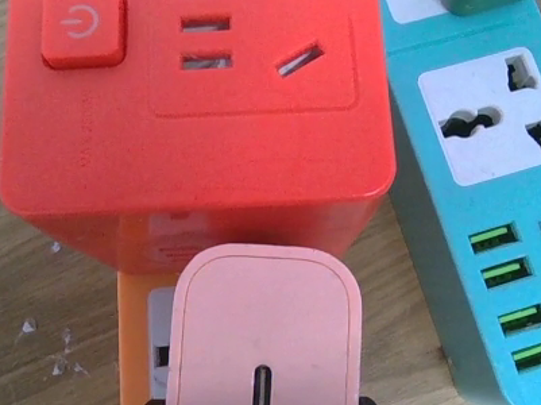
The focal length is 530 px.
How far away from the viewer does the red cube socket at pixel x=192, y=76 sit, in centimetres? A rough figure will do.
8 centimetres

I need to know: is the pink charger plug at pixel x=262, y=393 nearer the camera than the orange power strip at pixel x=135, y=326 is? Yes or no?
yes

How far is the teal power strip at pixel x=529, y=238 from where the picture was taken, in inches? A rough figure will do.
5 inches

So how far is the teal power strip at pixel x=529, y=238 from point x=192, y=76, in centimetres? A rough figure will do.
10 centimetres

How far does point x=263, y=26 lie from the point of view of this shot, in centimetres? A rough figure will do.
8 centimetres

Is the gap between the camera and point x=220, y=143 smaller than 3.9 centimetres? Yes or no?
no

